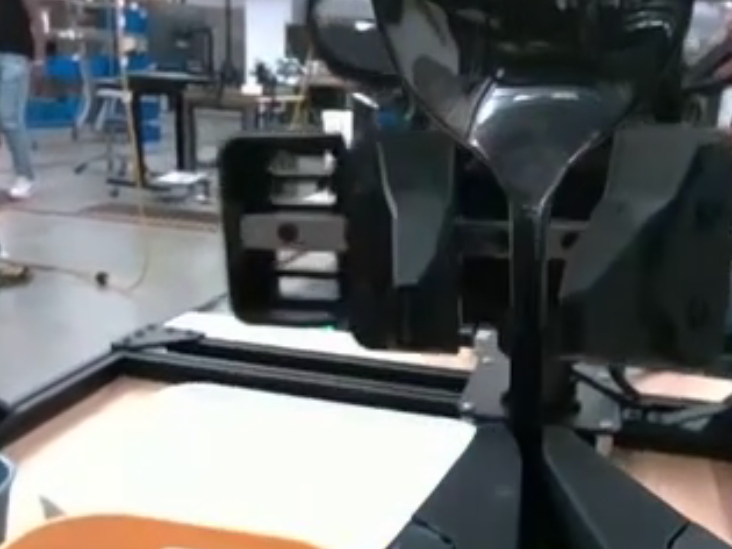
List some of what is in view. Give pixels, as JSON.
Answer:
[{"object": "black spoon", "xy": [526, 47]}]

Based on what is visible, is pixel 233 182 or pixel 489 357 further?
pixel 489 357

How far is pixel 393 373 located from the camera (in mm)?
680

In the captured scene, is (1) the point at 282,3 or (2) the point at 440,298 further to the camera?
(1) the point at 282,3

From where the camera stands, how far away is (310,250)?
217 mm

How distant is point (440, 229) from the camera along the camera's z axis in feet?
0.562

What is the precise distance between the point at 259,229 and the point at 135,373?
502 mm

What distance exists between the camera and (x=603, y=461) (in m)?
0.086

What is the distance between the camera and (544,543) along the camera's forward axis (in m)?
0.089

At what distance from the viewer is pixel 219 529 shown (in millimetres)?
321

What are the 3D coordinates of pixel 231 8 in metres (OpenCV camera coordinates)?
(-0.861, -1.745, 5.257)

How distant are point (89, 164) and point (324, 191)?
5945 mm

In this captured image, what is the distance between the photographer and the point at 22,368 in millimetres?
2863

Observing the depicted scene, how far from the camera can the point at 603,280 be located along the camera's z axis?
155mm

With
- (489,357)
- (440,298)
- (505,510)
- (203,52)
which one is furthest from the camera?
(203,52)

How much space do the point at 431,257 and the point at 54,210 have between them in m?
5.564

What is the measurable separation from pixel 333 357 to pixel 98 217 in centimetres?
492.9

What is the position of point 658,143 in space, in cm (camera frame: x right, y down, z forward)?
(6.7, -3.0, 16.9)
